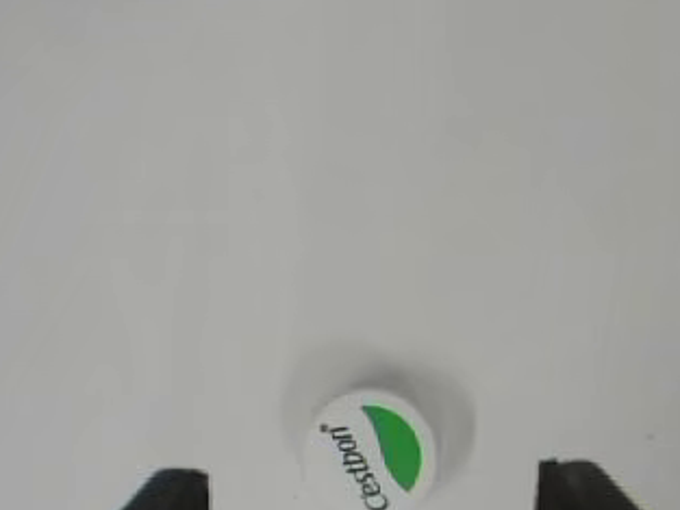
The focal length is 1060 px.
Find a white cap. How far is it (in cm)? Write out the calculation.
Location: (368, 445)
Endpoints: (303, 456), (435, 456)
Size in pixels = 435 − 303 = 132 px
Real size ≈ 2.8 cm
Distance from the camera = focal length × real size ÷ size in pixels = 1060 × 2.8 ÷ 132 = 22.5 cm
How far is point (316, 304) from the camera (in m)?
0.236
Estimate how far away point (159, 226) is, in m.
0.237
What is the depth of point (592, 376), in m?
0.235
